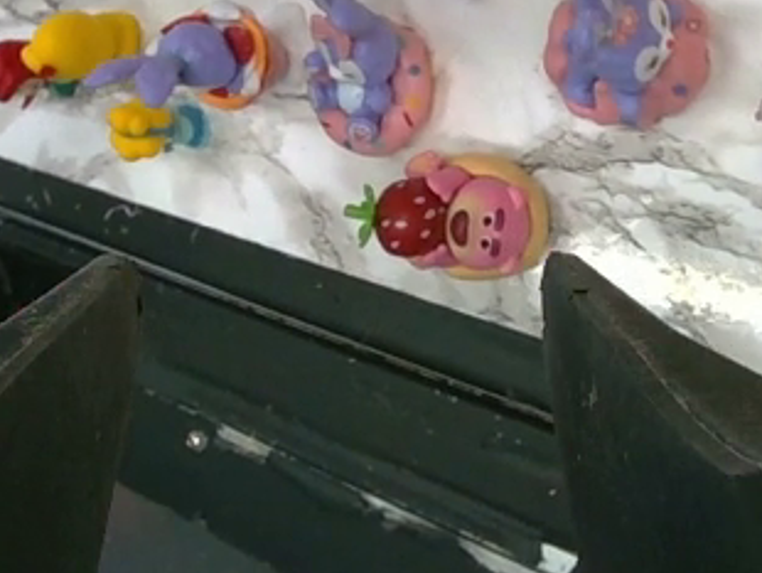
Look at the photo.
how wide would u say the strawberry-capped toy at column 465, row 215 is About 4.6 cm.
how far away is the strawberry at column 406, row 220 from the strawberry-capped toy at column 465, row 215 I get 2.3 cm.
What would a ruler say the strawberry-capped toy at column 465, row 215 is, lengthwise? Roughly 8.1 cm at its longest.
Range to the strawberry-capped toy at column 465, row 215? Somewhere near 37.5 cm.
